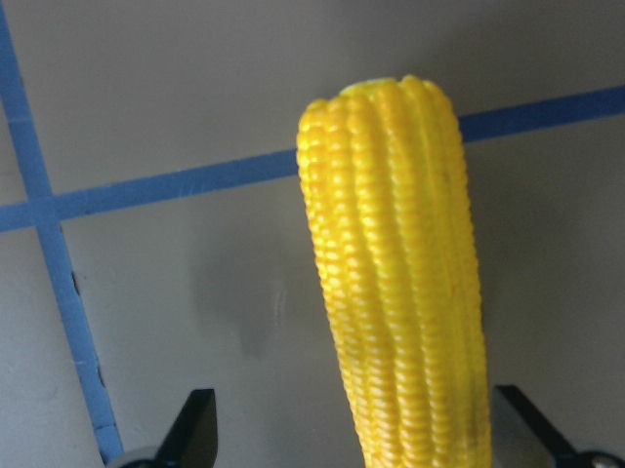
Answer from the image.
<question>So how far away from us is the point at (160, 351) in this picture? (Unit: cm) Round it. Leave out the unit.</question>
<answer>18</answer>
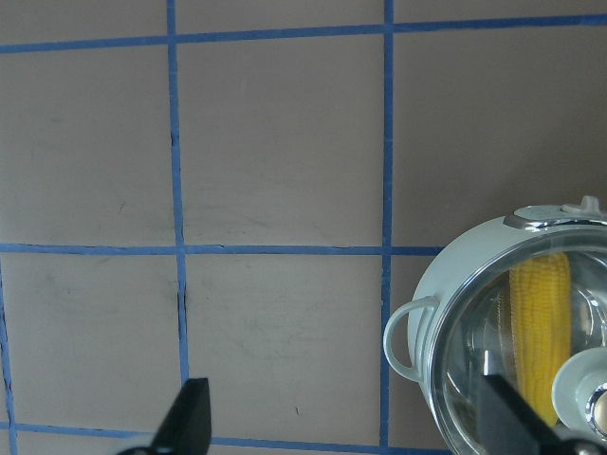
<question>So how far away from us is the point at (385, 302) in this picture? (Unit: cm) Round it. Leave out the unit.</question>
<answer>49</answer>
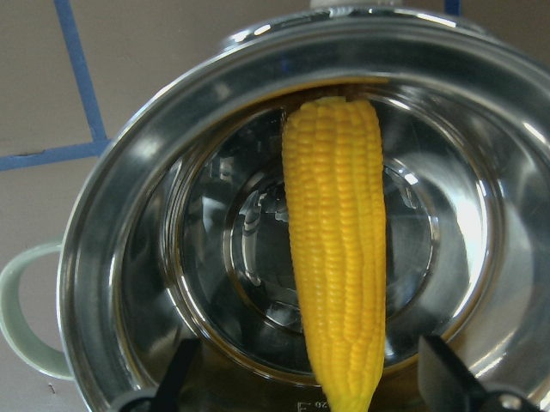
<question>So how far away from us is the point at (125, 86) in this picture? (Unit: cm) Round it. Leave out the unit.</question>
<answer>26</answer>
